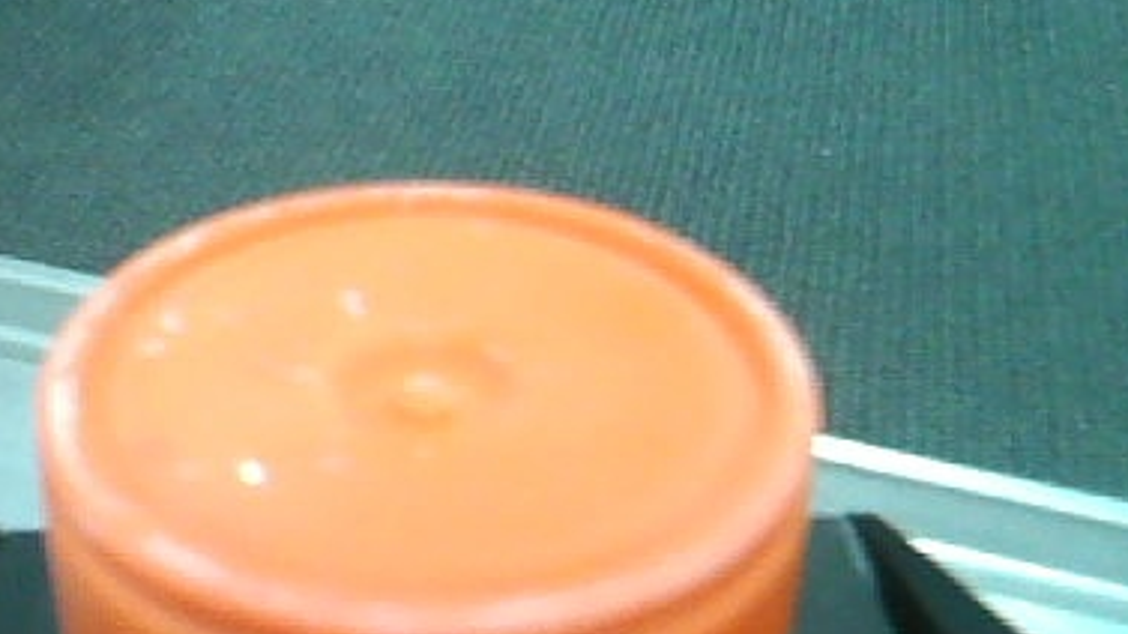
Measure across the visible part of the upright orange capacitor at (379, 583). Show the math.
Actual size: about 3.7 cm
Edge pixels: (55, 583), (800, 583)
Size in pixels = 800 - 55 = 745 px
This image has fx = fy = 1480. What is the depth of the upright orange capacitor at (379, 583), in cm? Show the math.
Depth = focal length * actual size / size in pixels = 1480 * 3.7 / 745 = 7.4 cm
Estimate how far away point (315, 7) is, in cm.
27.8
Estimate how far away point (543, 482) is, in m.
0.074
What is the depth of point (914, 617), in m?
0.089
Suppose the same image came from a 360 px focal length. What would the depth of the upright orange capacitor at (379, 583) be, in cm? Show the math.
Depth = focal length * actual size / size in pixels = 360 * 3.7 / 745 = 1.8 cm
